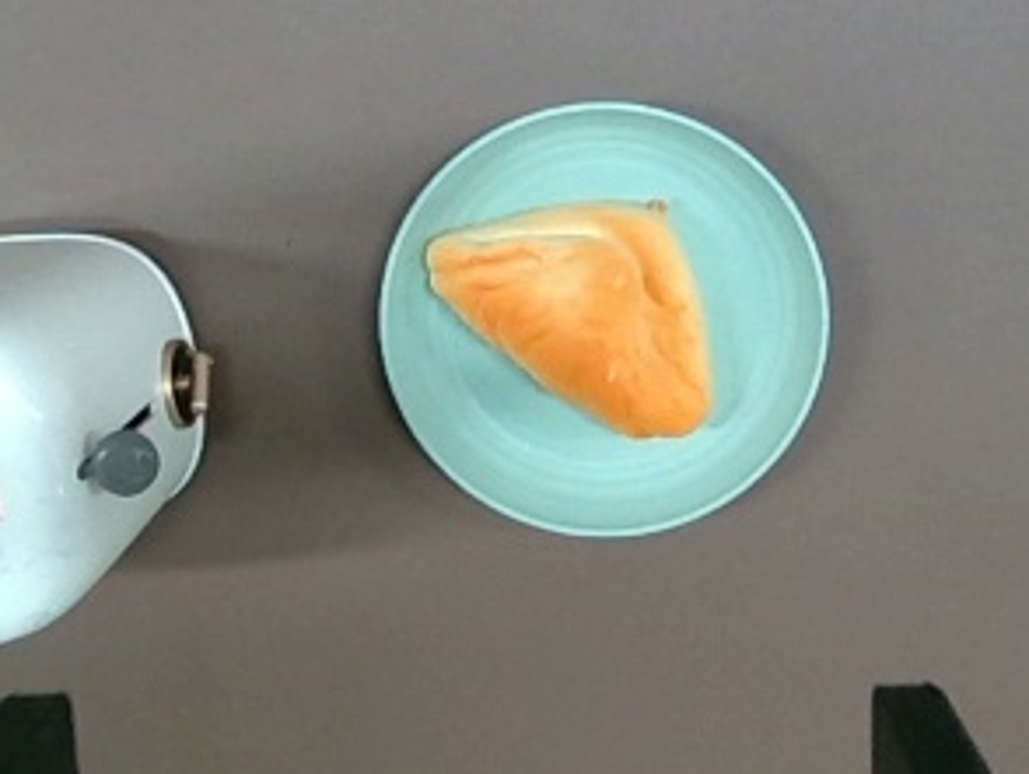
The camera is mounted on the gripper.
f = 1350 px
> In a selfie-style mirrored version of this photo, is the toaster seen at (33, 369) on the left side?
no
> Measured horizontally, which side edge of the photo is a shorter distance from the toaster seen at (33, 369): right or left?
left
